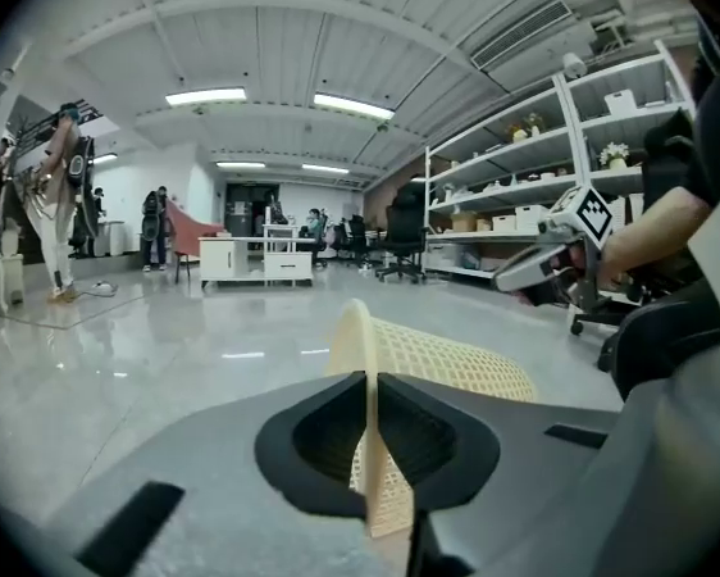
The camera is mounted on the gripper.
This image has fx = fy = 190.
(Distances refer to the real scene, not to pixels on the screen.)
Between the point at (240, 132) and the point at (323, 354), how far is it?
Around 16.4 ft.
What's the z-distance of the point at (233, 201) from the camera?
About 16.5 ft from the camera.
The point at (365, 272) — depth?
It's about 10.3 ft away.
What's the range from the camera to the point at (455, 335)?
It's roughly 2.5 ft from the lens.
